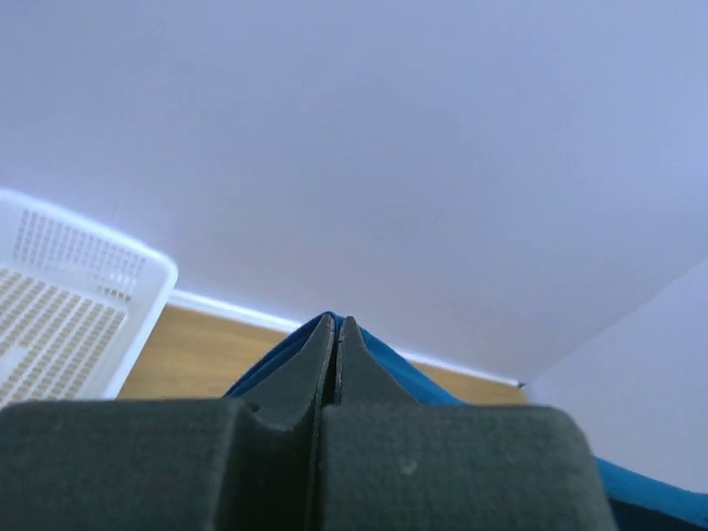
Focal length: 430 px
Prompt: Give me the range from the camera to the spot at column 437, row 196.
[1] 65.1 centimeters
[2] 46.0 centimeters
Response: [1] 65.1 centimeters

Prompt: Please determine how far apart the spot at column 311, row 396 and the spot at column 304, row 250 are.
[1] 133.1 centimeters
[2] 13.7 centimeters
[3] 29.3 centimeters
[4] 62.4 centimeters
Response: [4] 62.4 centimeters

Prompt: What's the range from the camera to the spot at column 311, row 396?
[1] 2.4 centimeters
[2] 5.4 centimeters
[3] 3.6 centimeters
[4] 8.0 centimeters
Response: [4] 8.0 centimeters

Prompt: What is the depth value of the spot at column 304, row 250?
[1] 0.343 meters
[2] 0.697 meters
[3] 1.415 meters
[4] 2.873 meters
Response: [2] 0.697 meters

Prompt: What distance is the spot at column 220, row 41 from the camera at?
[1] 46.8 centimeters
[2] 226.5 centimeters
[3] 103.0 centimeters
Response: [1] 46.8 centimeters

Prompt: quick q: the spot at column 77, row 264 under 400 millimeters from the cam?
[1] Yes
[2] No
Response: [2] No

